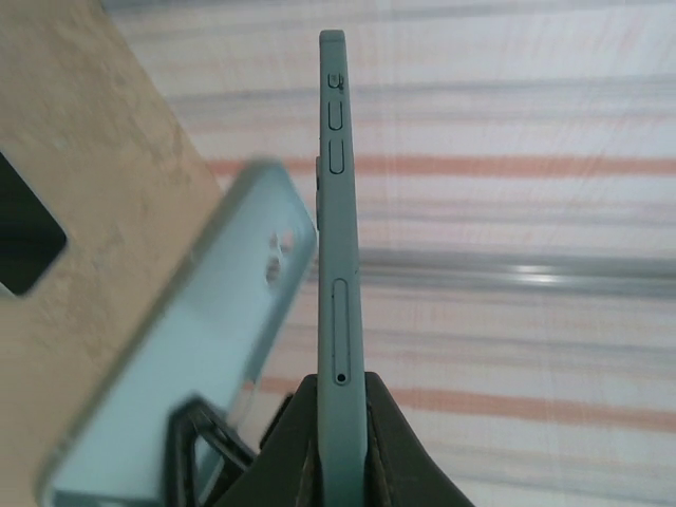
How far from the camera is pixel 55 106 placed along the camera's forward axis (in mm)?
367

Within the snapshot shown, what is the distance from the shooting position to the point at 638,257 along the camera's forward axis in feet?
2.41

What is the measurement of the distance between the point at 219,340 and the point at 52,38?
0.35m

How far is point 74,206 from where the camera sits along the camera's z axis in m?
0.39

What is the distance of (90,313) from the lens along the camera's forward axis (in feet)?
1.37

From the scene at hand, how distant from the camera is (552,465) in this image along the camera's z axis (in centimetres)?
66.8

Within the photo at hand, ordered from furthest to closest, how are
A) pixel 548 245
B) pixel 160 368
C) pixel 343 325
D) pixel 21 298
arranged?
pixel 548 245, pixel 21 298, pixel 160 368, pixel 343 325

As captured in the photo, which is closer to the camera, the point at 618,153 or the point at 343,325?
the point at 343,325

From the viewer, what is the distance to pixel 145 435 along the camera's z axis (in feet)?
0.50

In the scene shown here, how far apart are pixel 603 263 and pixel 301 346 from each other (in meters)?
0.59

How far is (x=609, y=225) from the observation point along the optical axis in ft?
2.17

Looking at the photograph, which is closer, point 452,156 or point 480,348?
point 452,156

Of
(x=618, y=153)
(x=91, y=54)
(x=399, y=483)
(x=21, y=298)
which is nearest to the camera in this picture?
(x=399, y=483)

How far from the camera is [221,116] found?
0.55 meters

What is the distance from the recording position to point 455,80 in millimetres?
456

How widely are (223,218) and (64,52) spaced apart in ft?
1.10

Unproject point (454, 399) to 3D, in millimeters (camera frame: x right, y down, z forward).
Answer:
(216, 266, 734)

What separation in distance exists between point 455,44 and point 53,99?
1.270 feet

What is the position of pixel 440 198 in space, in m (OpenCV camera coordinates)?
(0.170, -0.084, 0.654)

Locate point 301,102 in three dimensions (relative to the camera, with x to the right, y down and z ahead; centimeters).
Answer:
(-4.0, -18.4, 51.2)

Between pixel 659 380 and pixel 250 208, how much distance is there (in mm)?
828

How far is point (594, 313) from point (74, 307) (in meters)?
0.83

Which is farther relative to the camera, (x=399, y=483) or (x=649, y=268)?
(x=649, y=268)
